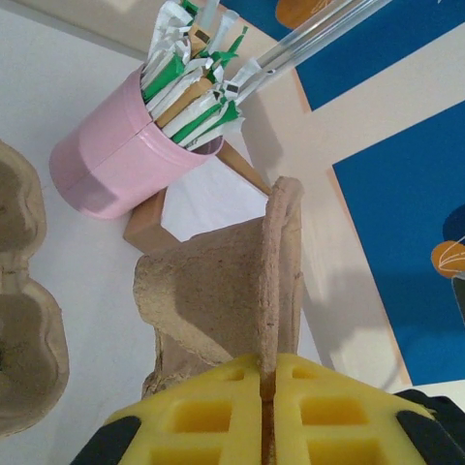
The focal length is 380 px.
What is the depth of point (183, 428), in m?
0.067
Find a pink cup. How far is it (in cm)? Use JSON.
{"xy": [116, 160], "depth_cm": 34.9}
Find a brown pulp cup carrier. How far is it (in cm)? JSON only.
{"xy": [8, 341], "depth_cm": 28.0}
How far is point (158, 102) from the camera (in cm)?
30.1
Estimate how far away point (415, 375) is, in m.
0.654
